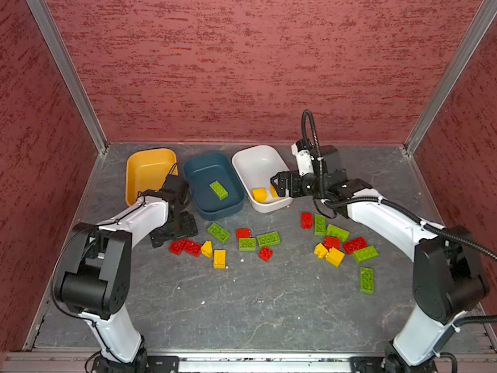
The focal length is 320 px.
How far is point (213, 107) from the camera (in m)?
1.14
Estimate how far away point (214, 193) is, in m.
1.07
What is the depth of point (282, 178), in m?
0.83
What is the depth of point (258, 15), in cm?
88.6
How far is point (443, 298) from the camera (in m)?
0.48
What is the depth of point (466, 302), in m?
0.49
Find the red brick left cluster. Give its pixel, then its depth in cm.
(193, 249), 94.6 cm
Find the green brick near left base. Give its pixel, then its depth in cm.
(222, 194), 107.3 cm
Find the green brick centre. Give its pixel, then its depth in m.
(272, 238), 0.965 m
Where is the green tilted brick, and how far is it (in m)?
(215, 229), 0.985 m
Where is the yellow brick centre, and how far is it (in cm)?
(259, 194), 105.6 cm
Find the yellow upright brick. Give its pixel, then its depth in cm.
(219, 256), 94.0 cm
